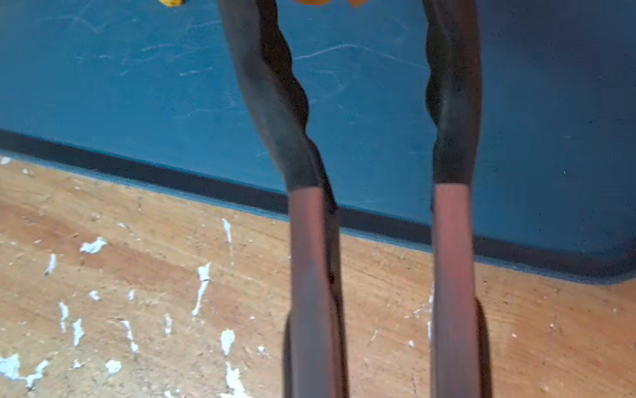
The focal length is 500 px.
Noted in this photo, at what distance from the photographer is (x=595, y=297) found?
0.628 feet

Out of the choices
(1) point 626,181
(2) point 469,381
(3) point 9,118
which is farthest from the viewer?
(3) point 9,118

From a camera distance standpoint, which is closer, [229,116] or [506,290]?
[506,290]

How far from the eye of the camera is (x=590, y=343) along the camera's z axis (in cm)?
19.1

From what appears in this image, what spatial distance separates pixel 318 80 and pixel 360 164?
3.9 cm

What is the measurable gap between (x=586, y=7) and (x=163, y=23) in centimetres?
18.5

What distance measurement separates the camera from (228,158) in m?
0.227

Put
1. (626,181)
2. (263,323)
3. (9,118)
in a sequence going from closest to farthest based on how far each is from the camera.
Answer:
1. (626,181)
2. (263,323)
3. (9,118)

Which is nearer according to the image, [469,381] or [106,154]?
[469,381]

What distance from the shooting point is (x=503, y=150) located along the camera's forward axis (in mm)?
200

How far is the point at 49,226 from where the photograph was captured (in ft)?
0.809

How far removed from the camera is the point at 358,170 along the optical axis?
214 mm

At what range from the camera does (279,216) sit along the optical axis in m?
0.209

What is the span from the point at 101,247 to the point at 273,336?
0.086 meters

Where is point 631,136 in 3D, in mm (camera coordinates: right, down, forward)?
(130, -24, 189)

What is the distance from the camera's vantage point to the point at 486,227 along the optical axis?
20.1cm

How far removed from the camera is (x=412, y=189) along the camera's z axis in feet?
0.684

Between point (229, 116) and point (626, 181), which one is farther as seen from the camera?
point (229, 116)

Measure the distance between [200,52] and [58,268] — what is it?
110 mm

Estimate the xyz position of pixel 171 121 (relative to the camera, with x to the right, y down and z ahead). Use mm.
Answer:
(-62, -32, 233)

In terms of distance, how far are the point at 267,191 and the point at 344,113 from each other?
4.6 centimetres

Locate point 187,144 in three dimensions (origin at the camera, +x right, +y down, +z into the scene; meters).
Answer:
(-0.055, -0.022, 0.231)

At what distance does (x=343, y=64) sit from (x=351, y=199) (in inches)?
2.16
